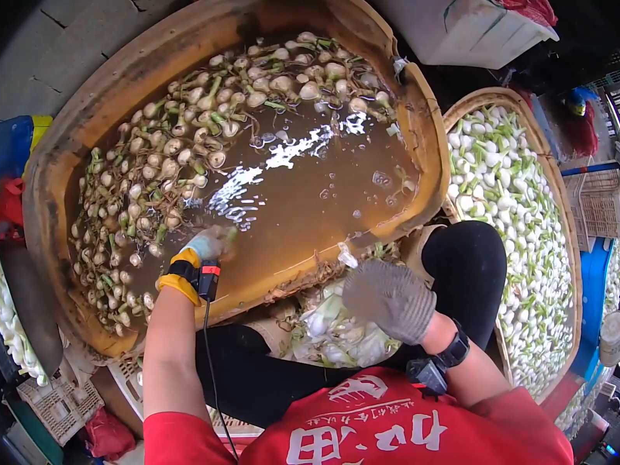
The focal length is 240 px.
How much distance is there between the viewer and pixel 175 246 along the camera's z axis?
537 millimetres

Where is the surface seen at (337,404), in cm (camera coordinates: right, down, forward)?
(3.4, 20.9, 23.5)

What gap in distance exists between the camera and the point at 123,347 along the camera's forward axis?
50.0 cm

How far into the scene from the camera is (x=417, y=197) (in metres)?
0.527

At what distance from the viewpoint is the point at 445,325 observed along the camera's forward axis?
24.3cm

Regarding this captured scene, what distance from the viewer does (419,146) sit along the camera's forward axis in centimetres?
49.4

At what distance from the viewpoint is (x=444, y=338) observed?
0.232 m

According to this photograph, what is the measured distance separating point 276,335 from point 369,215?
366mm

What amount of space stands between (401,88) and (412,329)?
0.540 m

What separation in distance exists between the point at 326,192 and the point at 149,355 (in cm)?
46.5

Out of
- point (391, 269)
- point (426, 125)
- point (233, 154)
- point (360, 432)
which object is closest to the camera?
point (360, 432)

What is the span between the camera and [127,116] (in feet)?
1.676

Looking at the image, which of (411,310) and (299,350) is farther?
(299,350)

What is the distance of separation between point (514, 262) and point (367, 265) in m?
0.659

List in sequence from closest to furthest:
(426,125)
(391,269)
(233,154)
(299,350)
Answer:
(391,269)
(426,125)
(233,154)
(299,350)

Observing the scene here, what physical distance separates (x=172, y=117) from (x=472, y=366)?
839mm

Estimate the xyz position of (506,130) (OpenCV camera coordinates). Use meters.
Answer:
(0.630, -0.344, 0.520)

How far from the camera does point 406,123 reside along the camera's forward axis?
1.642 ft

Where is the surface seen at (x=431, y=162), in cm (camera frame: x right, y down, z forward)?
(28.0, -16.7, 48.9)

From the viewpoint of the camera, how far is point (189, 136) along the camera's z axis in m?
0.538

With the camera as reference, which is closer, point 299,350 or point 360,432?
point 360,432

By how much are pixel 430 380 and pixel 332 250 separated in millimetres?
346
